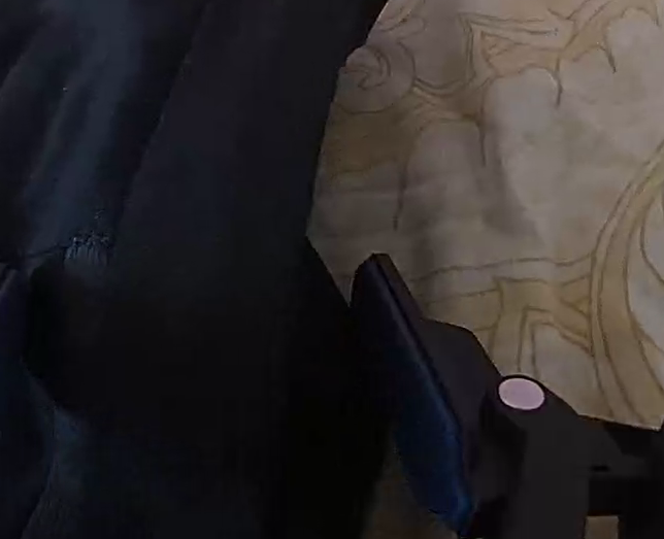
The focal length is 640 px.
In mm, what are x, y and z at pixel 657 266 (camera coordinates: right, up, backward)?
(65, -3, -115)

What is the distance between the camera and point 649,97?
0.416 feet

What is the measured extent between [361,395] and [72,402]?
2.03 inches

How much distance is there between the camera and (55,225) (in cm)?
11.8

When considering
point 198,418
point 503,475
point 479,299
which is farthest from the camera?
point 479,299

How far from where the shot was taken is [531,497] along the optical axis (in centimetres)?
7.0

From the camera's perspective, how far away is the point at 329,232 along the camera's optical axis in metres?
0.139

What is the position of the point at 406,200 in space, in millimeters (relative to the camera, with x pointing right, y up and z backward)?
(16, 14, -136)

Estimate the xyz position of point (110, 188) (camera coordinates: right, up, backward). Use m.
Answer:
(-0.043, 0.015, -0.119)

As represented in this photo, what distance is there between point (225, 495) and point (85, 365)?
34 millimetres

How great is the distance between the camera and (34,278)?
4.51 inches

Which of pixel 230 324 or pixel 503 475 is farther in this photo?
pixel 230 324

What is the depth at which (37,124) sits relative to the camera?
13.1cm

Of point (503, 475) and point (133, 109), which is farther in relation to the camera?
point (133, 109)

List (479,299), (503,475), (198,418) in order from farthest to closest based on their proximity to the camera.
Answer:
(479,299) > (198,418) > (503,475)

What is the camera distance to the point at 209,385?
10.2 centimetres

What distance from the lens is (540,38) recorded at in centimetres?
13.9

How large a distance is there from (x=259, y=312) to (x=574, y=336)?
0.193ft

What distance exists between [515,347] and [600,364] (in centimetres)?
1.7

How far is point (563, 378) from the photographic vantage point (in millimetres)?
113

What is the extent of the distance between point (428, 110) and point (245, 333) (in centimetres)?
6.9

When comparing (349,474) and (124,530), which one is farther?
(349,474)
